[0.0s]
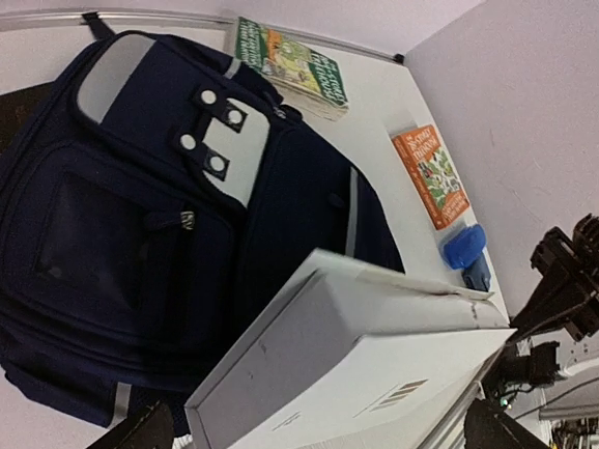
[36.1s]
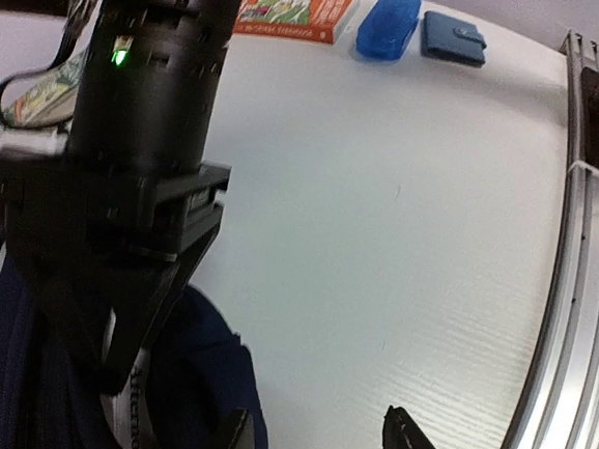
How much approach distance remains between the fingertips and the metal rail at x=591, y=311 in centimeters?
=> Around 12 centimetres to go.
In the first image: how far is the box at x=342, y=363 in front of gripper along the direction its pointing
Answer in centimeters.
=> It's 4 centimetres.
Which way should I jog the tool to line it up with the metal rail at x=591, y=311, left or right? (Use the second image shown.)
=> I'm going with right.
